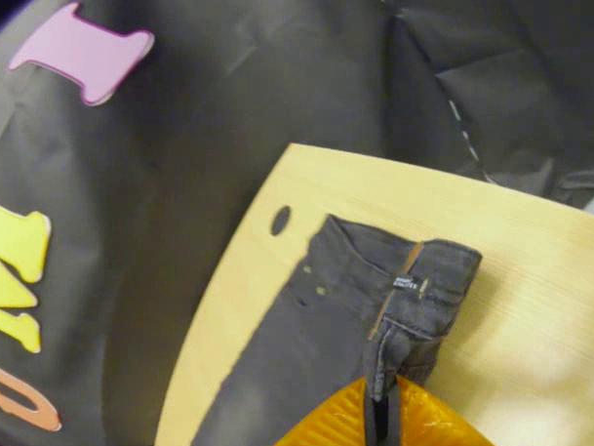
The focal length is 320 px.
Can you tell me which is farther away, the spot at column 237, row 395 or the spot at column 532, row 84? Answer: spot at column 532, row 84
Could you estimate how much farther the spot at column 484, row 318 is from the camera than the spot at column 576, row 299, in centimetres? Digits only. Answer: 5.1
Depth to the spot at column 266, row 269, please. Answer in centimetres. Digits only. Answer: 47.7
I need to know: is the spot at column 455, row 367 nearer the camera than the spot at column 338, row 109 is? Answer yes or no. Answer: yes
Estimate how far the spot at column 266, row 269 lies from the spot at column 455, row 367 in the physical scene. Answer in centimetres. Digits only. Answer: 33.4
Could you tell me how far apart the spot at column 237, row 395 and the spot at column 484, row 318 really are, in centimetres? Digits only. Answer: 38.6
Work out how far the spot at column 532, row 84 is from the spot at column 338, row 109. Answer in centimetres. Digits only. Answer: 47.3
